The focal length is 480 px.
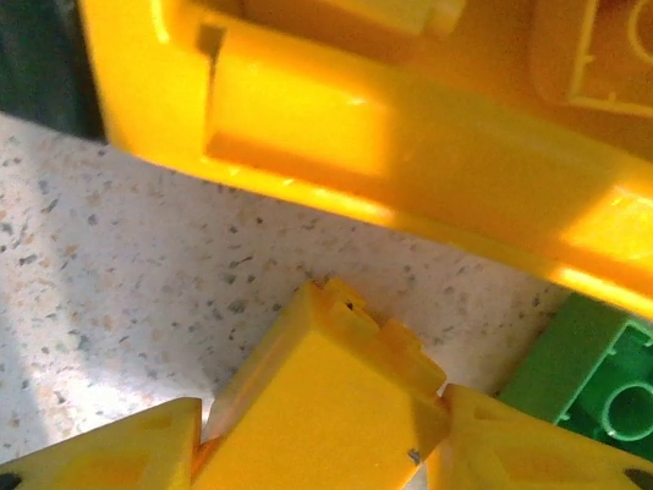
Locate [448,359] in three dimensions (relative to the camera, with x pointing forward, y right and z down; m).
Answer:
(0.118, 0.030, 0.028)

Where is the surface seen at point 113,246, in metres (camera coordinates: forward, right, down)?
(0.107, -0.048, 0.000)

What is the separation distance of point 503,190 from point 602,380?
0.06 meters

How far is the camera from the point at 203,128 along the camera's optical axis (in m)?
0.07

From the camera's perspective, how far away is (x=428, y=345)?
4.62 inches

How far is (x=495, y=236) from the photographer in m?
0.08

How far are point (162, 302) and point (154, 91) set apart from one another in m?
0.06

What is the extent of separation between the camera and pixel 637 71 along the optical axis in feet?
0.28

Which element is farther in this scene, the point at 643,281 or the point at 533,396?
the point at 533,396

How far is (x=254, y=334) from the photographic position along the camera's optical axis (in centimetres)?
11.3

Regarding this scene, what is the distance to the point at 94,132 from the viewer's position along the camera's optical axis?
0.234ft

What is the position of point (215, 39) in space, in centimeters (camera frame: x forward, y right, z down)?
(5.7, -1.3, -2.5)

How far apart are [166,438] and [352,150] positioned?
5.1 centimetres

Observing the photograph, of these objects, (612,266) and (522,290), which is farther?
(522,290)

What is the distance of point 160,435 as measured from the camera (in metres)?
0.07

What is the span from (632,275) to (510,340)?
0.04 metres

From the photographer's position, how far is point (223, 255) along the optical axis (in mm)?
109

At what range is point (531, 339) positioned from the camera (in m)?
0.12

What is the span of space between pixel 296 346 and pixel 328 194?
0.03 meters

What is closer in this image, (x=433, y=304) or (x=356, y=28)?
(x=356, y=28)
